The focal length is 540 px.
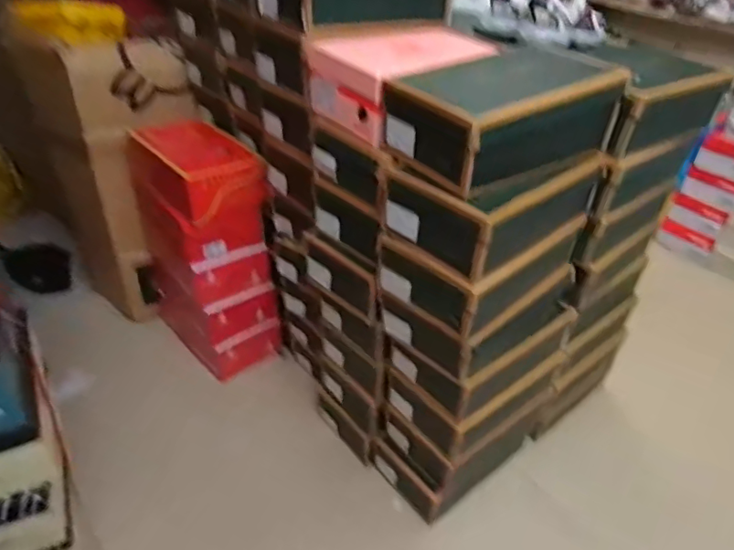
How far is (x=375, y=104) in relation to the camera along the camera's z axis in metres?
0.793

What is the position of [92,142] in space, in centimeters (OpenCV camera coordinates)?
(-63.9, -30.9, 131.3)

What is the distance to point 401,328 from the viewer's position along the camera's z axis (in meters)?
0.927

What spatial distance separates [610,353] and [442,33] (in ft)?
2.932

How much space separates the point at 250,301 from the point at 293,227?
0.983 feet

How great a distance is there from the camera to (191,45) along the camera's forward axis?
1.275 meters

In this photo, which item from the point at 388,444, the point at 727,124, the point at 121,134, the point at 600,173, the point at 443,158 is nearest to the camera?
the point at 443,158

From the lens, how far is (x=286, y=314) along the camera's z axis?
4.705 ft

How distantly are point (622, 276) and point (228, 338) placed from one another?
0.956 m

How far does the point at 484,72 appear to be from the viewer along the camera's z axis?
0.851 metres

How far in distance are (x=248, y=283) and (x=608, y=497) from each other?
1.044 meters

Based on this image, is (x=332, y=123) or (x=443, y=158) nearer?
(x=443, y=158)

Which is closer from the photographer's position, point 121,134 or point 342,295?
point 342,295

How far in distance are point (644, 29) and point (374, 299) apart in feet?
6.412

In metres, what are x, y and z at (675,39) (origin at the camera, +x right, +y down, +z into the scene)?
(1.254, -0.955, 2.124)

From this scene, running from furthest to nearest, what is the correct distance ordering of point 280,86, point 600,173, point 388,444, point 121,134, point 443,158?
point 121,134
point 388,444
point 280,86
point 600,173
point 443,158

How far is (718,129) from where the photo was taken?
1866 mm

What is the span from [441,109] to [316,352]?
79.3 cm

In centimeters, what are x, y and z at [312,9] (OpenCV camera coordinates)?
(-8.7, -42.4, 87.3)

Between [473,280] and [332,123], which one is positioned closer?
[473,280]

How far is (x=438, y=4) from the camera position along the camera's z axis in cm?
100.1

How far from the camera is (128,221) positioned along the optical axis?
145.4cm

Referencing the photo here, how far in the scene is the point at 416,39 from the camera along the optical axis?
3.029 feet
